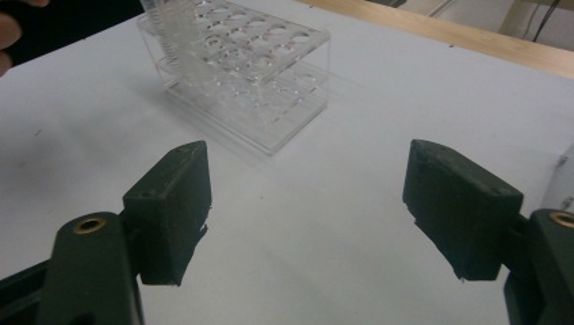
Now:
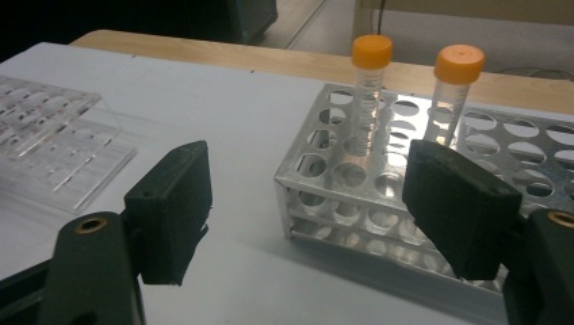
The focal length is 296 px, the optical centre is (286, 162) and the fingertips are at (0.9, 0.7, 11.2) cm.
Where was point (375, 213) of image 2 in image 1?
out of view
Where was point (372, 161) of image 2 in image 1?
out of view
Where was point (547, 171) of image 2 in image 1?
out of view
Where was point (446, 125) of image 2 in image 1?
out of view
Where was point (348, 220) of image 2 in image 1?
out of view
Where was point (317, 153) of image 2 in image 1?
out of view
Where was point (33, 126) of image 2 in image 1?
[264, 54]
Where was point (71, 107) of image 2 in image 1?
[300, 42]
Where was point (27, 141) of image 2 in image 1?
[262, 68]
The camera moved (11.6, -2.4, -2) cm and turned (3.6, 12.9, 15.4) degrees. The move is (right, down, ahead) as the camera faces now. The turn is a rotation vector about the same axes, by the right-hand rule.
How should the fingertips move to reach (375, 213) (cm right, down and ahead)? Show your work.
Same point in image 1: out of view, so can't triangulate
Depth ≈ 17.3 cm
Right of the camera = (x − centre x) × depth ÷ focal length = (375 − 286) × 17.3 ÷ 296 = 5.2 cm
Down from the camera = (y − centre y) × depth ÷ focal length = (213 − 162) × 17.3 ÷ 296 = 3.0 cm
From the fingertips = (right, down, depth) − fingertips = (5.2, 3.0, 17.3) − (0.9, 0.7, 11.2) = (4.3, 2.3, 6.1) cm
Would closing now pinch that exact spot? no
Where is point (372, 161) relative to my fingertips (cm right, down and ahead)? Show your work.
Same point in image 1: out of view, so can't triangulate
Depth ≈ 17.4 cm
Right of the camera = (x − centre x) × depth ÷ focal length = (372 − 286) × 17.4 ÷ 296 = 5.1 cm
Down from the camera = (y − centre y) × depth ÷ focal length = (161 − 162) × 17.4 ÷ 296 = -0.1 cm
From the fingertips = (right, down, depth) − fingertips = (5.1, -0.1, 17.4) − (0.9, 0.7, 11.2) = (4.2, -0.8, 6.2) cm
Would closing now pinch that exact spot? no
